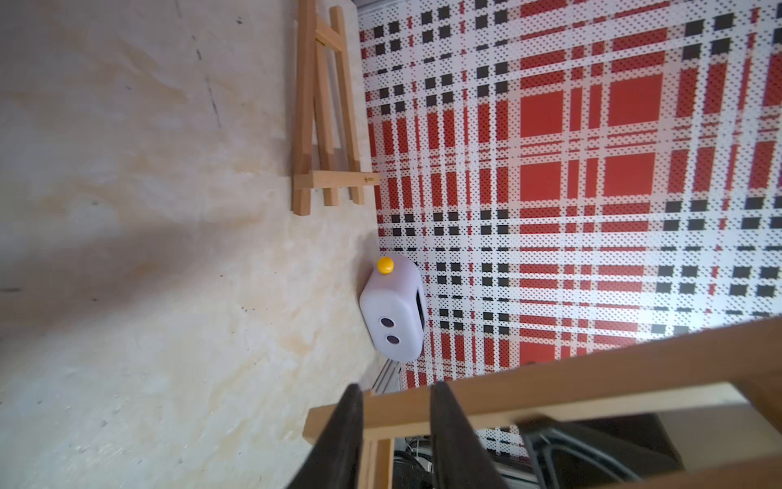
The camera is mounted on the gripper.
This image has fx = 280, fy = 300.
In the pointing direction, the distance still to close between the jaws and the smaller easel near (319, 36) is 37.8 centimeters.
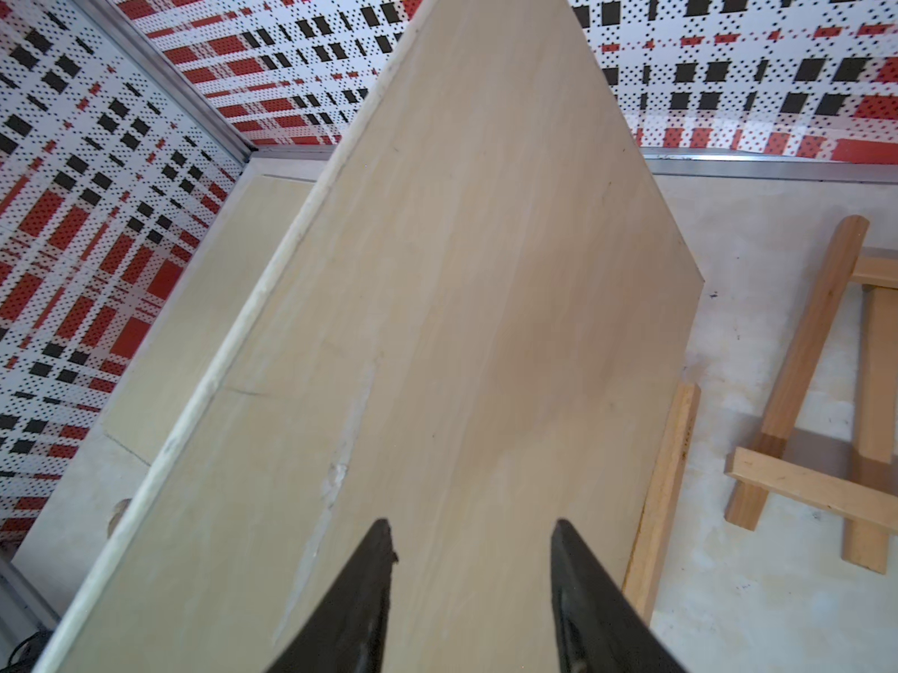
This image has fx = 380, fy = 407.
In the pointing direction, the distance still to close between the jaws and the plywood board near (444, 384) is 6.8 centimeters.
